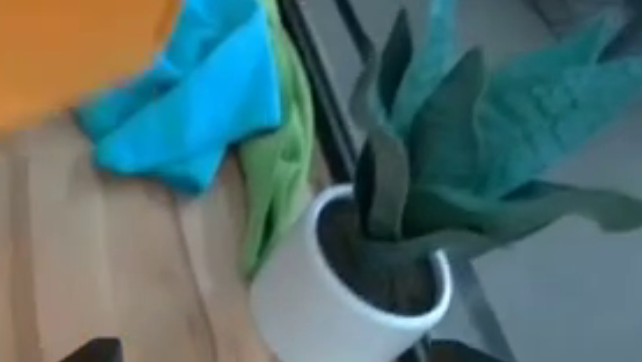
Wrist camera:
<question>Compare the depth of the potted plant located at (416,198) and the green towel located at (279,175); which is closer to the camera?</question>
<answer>the potted plant</answer>
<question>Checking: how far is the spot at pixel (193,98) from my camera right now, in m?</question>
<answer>approx. 0.496m</answer>
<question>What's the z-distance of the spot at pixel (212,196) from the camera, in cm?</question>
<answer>approx. 50.1cm</answer>
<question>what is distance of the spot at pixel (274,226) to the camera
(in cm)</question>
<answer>approx. 48.0cm</answer>
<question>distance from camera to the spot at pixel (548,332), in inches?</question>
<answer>approx. 83.3in</answer>
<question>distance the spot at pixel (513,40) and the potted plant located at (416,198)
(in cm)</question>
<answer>approx. 298.1cm</answer>
